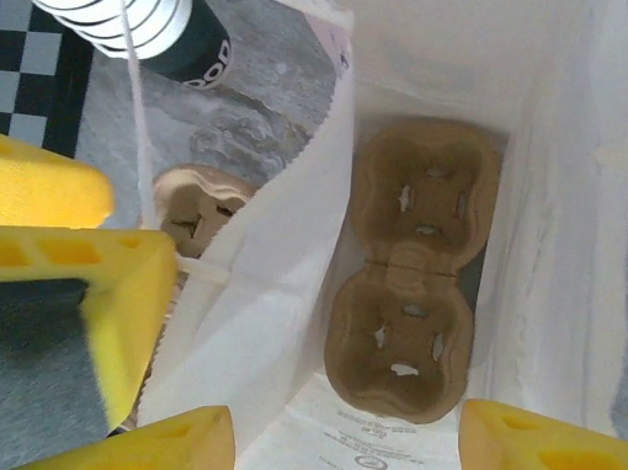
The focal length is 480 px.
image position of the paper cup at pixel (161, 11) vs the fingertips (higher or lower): higher
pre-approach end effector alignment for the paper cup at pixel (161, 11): 0.124m left; 0.077m up
